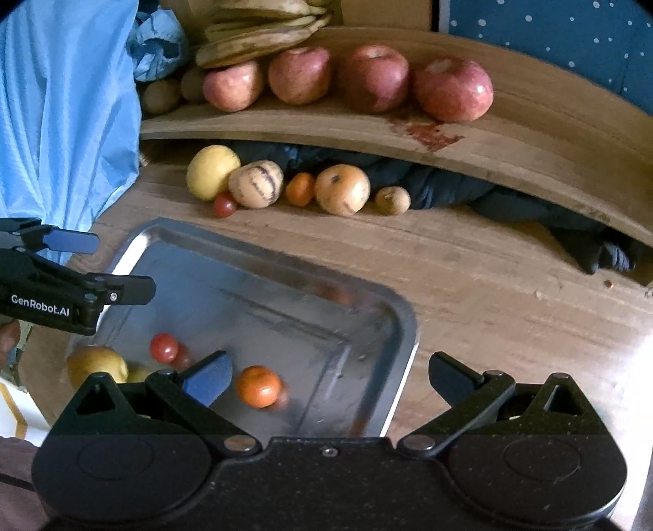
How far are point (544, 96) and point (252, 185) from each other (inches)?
11.6
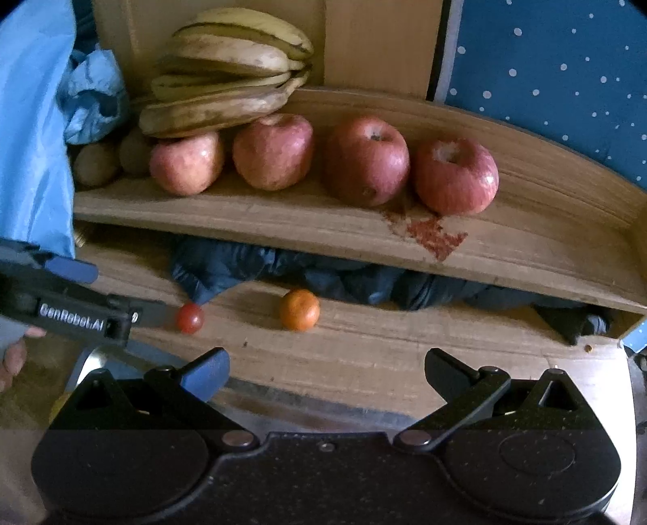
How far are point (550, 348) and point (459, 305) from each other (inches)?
4.3
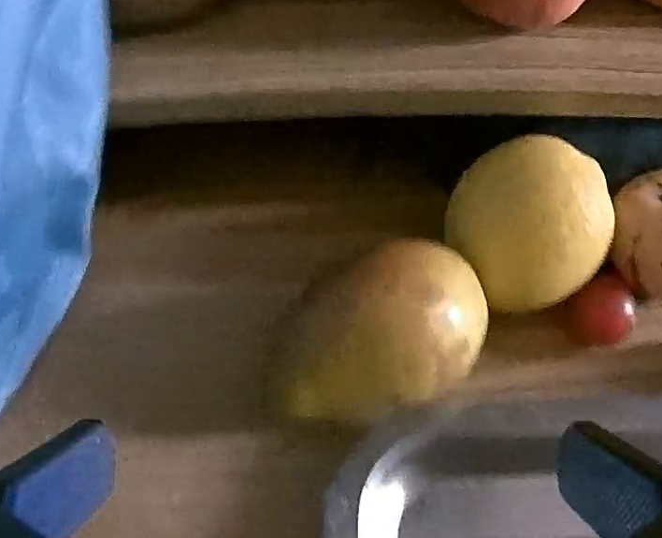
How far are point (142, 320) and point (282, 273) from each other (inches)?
2.2
